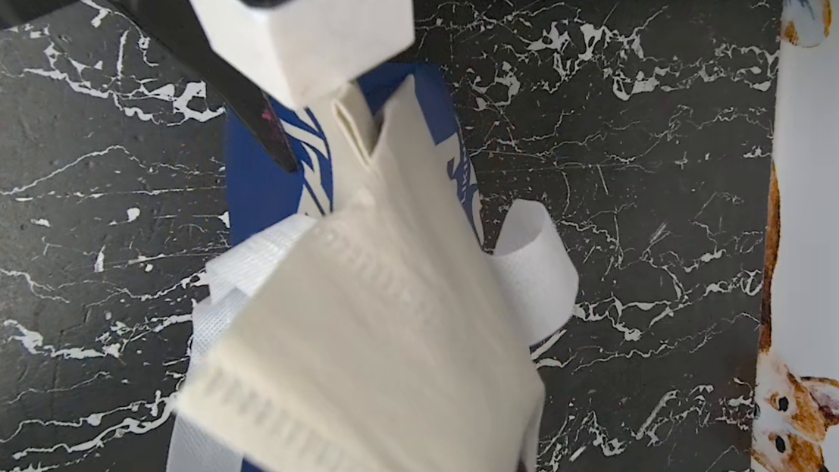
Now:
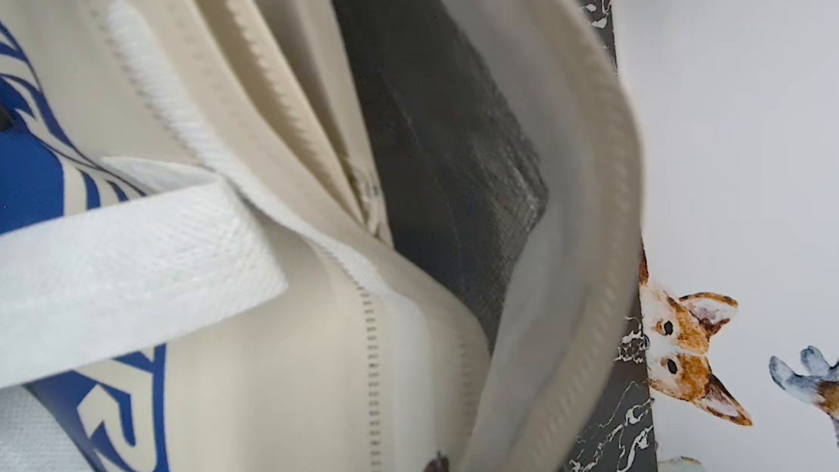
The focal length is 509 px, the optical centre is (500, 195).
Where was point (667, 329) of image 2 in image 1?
[781, 404]
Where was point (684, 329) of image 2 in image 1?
[800, 410]
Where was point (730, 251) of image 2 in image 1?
out of view
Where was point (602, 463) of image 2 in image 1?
out of view
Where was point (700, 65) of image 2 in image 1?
out of view
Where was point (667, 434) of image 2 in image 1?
out of view
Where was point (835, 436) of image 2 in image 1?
out of view
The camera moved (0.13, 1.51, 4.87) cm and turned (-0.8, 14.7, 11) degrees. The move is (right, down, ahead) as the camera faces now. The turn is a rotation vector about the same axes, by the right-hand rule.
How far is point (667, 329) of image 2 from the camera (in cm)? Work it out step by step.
Same point in image 1: (781, 404)
Lens distortion: small, but non-square pixels can throw off triangulation
Estimated depth ≈ 60.2 cm
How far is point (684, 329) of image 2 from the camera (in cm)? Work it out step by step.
Same point in image 1: (800, 410)
Lens distortion: small, but non-square pixels can throw off triangulation
Estimated depth ≈ 58.6 cm
